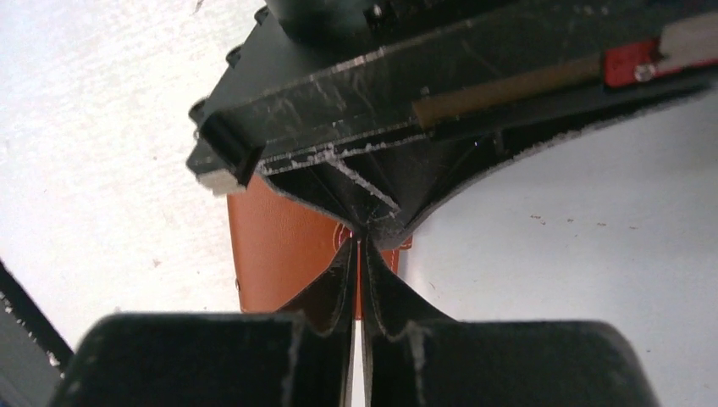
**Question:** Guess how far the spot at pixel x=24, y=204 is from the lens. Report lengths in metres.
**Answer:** It's roughly 0.187 m from the lens.

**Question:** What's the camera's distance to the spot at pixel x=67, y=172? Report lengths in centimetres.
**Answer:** 17.8 cm, roughly.

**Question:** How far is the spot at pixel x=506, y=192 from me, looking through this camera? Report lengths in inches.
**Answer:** It's about 6.6 in away.

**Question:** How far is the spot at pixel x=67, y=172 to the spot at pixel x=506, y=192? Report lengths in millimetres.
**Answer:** Straight line: 213 mm.

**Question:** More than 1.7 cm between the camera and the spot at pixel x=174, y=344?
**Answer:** yes

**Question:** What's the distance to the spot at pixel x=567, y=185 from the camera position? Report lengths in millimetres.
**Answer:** Roughly 165 mm from the viewpoint.

